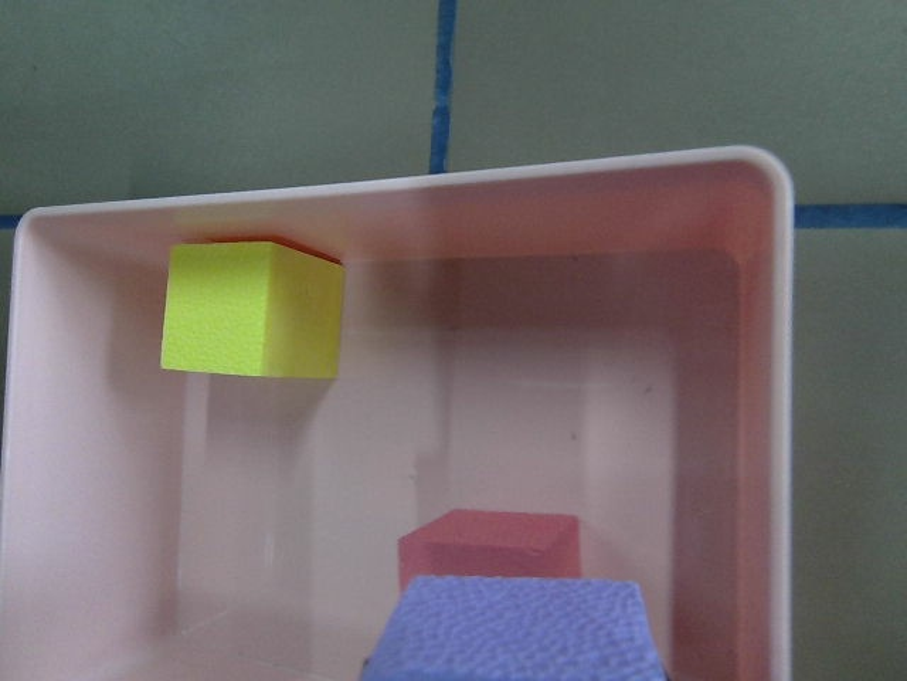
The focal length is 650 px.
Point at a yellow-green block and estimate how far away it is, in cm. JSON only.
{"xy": [252, 305], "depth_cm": 29.9}
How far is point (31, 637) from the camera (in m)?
0.318
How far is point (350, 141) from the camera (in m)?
0.359
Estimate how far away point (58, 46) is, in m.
0.456
